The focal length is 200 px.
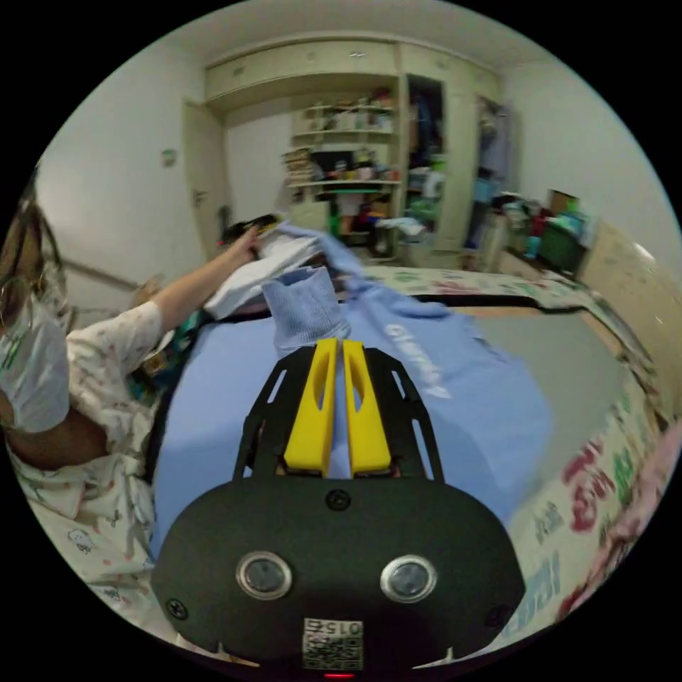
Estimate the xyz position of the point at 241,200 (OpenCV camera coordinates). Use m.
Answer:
(-1.972, -2.907, 3.150)

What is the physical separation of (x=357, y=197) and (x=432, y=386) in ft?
12.165

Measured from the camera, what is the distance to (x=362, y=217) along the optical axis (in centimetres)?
322.6

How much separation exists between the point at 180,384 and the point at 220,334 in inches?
10.30

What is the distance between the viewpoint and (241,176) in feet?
9.220

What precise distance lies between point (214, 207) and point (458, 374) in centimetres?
413.0

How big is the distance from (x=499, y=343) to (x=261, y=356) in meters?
0.889

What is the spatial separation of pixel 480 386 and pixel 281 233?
105.4 centimetres

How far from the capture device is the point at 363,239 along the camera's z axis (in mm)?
3541

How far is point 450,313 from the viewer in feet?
2.522

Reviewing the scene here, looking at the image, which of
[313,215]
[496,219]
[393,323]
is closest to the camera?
[393,323]

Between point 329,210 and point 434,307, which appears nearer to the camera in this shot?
point 434,307

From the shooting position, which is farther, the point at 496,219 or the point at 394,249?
the point at 394,249

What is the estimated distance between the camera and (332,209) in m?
3.097

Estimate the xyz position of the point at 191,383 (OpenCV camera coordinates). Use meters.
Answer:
(-0.492, 0.123, 0.556)

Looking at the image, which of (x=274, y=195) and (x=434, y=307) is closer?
(x=434, y=307)

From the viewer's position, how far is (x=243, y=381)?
563mm

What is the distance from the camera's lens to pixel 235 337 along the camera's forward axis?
72.0 centimetres

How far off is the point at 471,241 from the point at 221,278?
4263 mm

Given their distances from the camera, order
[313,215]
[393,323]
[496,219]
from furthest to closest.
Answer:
1. [313,215]
2. [496,219]
3. [393,323]

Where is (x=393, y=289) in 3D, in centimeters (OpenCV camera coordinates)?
(24.0, -25.6, 87.7)

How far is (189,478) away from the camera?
33.9cm

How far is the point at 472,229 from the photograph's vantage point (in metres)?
2.974
